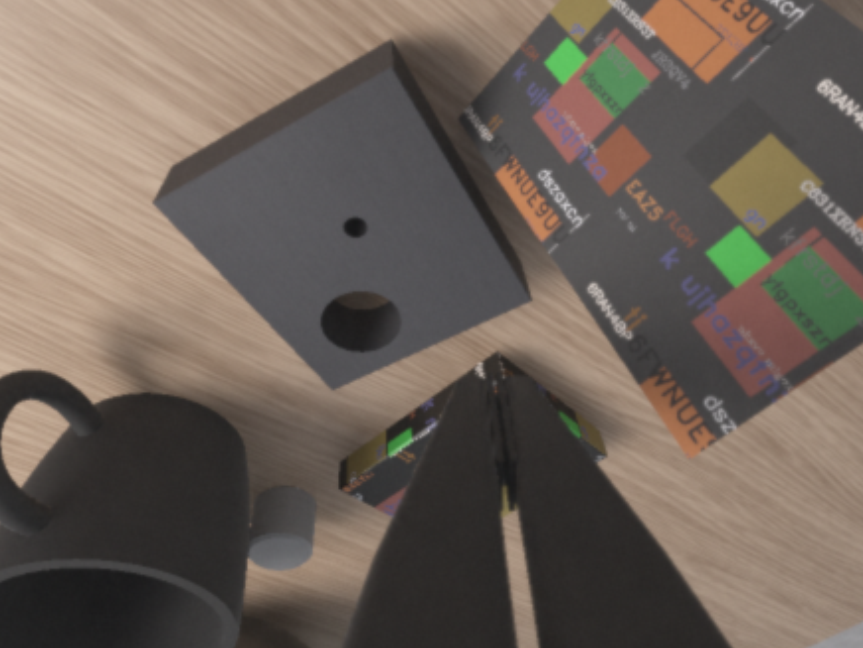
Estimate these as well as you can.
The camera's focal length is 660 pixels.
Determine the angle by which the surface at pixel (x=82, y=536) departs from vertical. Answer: 1 degree
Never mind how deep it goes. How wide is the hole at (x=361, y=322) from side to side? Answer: 26mm
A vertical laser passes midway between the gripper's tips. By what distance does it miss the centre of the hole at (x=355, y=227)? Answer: 34mm
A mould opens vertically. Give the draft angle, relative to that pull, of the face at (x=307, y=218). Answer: 90 degrees
